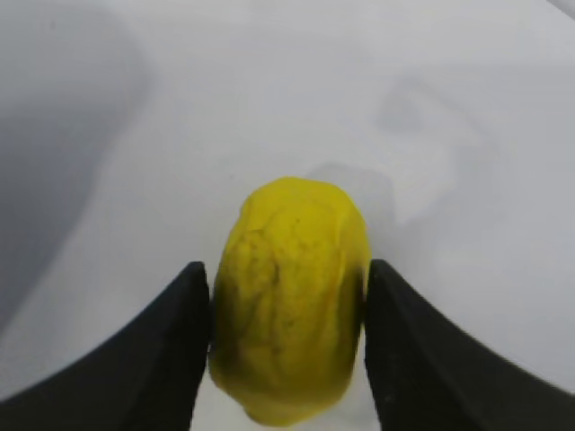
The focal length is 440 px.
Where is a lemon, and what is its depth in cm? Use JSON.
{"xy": [290, 287], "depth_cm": 10.4}
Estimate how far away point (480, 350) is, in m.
0.078
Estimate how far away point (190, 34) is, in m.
0.206
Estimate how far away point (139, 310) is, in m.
0.156
